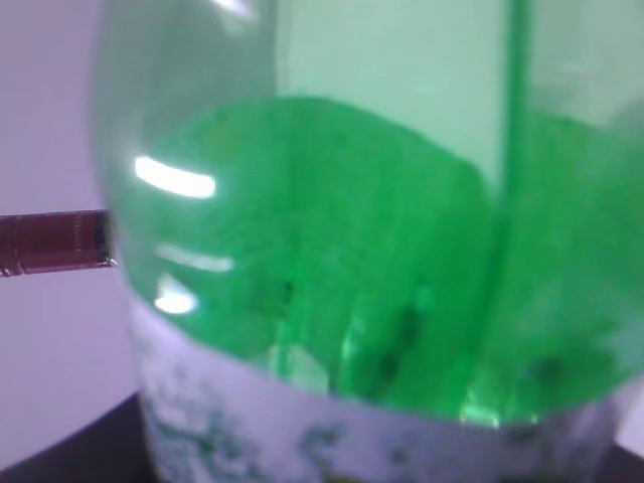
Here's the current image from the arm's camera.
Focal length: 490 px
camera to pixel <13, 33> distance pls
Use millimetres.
Around 329 mm.
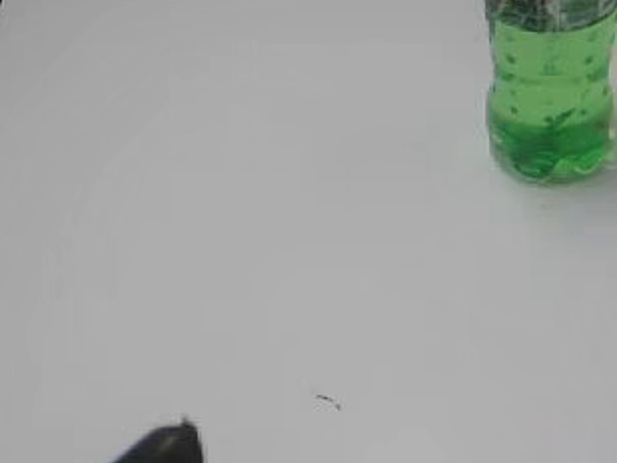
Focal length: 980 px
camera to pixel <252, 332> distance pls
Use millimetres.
Around 441 mm.
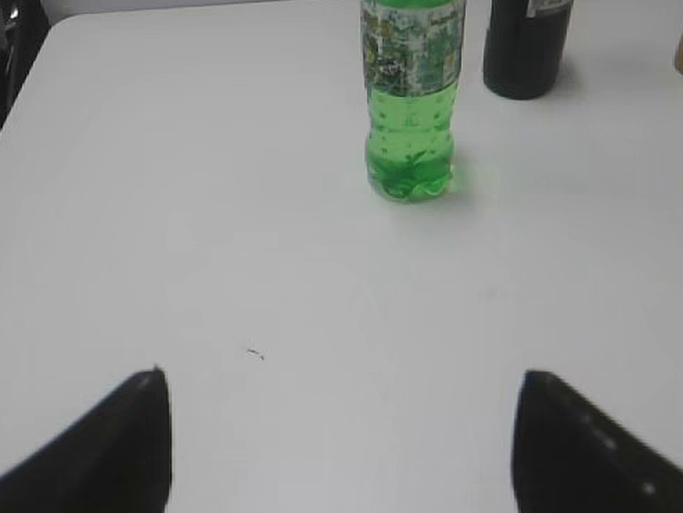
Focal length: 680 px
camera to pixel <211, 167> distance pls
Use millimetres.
Around 520 mm.
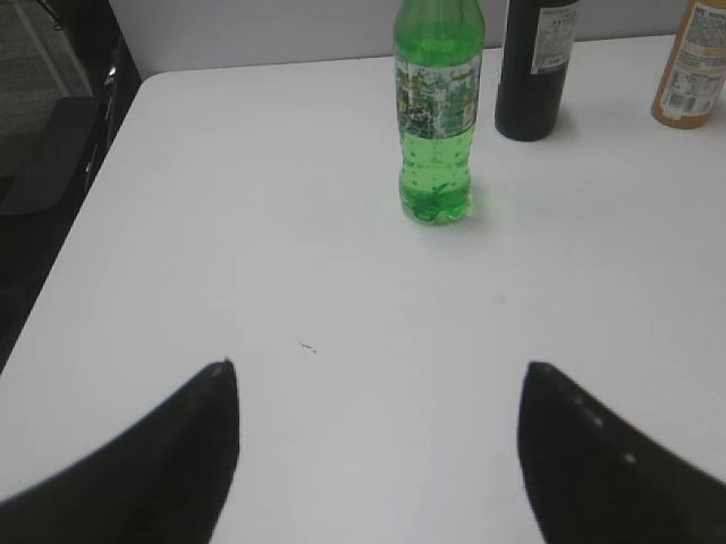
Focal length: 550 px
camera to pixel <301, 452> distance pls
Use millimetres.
Around 357 mm.
